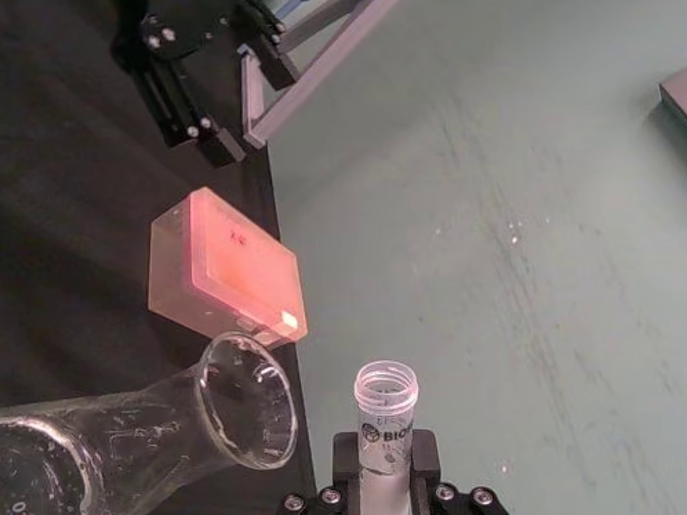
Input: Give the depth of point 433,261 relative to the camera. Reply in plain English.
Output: I'd estimate 876 mm.
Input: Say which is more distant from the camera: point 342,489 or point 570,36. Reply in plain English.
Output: I think point 570,36.
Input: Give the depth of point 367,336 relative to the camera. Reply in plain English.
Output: Roughly 890 mm.
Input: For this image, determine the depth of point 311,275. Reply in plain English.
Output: It's roughly 1007 mm from the lens.
